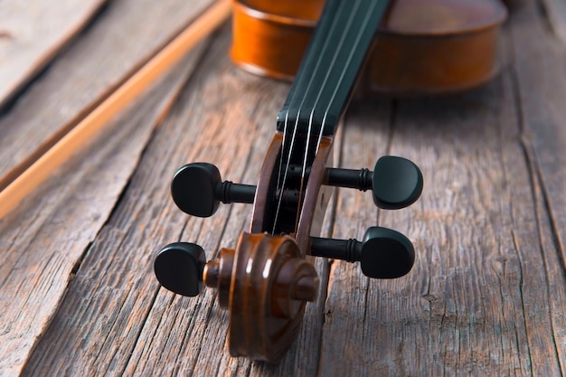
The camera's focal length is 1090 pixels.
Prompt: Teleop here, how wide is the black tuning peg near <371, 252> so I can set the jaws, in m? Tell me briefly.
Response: Something like 0.020 meters.

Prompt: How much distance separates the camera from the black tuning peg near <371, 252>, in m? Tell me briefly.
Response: Approximately 0.435 meters.

